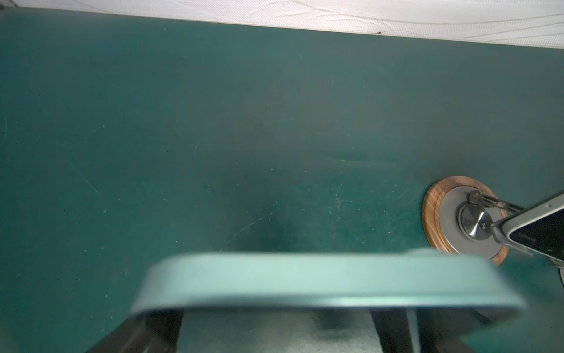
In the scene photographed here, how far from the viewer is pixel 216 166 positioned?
0.218m

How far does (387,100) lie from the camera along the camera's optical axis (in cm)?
24.8

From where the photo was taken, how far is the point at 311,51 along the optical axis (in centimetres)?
25.8

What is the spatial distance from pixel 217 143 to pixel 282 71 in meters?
0.118

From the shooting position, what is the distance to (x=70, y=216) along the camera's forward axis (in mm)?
200

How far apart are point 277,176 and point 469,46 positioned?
318 millimetres

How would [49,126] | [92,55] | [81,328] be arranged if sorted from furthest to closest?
[92,55] → [49,126] → [81,328]

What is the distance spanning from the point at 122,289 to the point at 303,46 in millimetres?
322

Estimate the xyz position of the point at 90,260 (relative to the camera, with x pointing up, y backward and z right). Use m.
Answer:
(-0.081, -0.192, -0.184)

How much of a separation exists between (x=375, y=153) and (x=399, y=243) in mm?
95

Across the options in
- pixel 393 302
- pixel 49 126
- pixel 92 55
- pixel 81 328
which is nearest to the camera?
pixel 393 302

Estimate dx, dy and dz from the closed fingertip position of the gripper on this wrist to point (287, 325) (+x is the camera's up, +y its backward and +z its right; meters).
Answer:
(-0.084, -0.091, 0.009)

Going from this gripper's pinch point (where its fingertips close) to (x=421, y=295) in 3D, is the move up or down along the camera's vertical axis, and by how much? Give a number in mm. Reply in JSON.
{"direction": "up", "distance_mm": 16}

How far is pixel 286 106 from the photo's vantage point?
0.782 feet

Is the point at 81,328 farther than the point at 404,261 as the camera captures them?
Yes

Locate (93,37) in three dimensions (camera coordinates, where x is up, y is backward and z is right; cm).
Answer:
(15.6, -24.6, -23.2)

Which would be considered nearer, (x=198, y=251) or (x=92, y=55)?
(x=198, y=251)

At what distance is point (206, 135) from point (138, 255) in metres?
0.132

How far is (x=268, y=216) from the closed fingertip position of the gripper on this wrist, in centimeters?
11.6

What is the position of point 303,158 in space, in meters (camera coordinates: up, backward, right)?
(0.014, -0.225, 0.028)

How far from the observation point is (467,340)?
19.2 centimetres

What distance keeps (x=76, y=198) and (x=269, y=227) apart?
201 millimetres

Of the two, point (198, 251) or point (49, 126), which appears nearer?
point (198, 251)

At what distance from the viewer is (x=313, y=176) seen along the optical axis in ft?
0.726

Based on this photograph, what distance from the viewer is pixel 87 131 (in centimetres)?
22.0

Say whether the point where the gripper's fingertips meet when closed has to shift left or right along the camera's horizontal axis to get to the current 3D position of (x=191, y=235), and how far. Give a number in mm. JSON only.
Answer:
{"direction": "left", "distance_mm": 88}

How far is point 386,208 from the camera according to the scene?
21.7 cm
